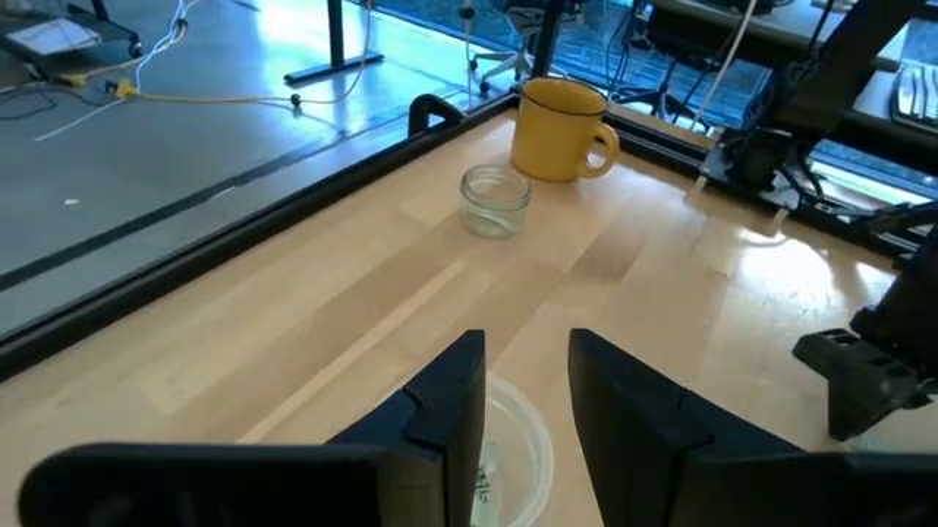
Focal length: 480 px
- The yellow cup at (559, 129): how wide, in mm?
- 120 mm
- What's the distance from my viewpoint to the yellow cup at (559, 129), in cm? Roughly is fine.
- 55 cm
